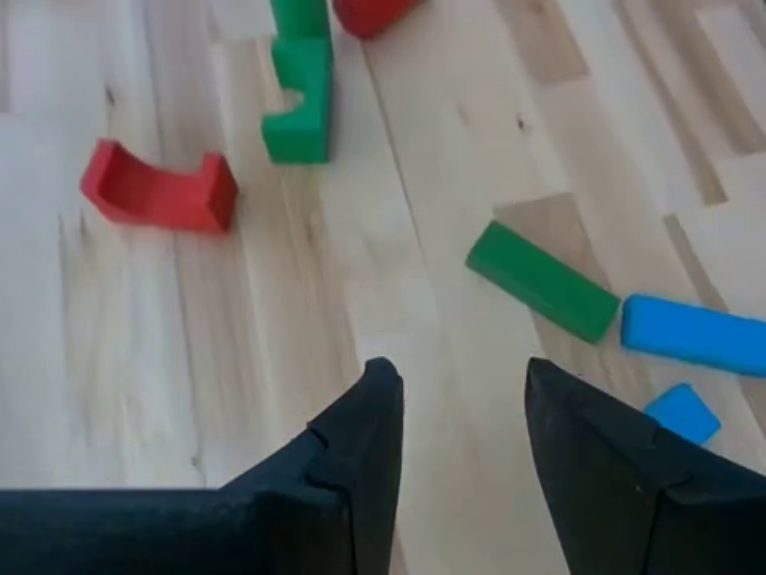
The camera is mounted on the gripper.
Operator: What is the distance that the fingertips are from the blue block at (695, 334)?
1) 7.2 inches 2) 18.6 inches 3) 29.8 inches 4) 11.6 inches
Robot: 1
Operator: Are my fingertips within 6 inches of the red block at (141, 195)?
1) No 2) Yes
Robot: 1
Operator: Project the fingertip-to-green block at (577, 305) vector onto the approach axis: how long is it?
1) 5.4 inches 2) 36.8 inches 3) 10.2 inches 4) 19.4 inches
Robot: 1
Operator: Does the extended centerline of the gripper come within 1.8 inches of the green block at (577, 305)?
1) Yes 2) No
Robot: 2
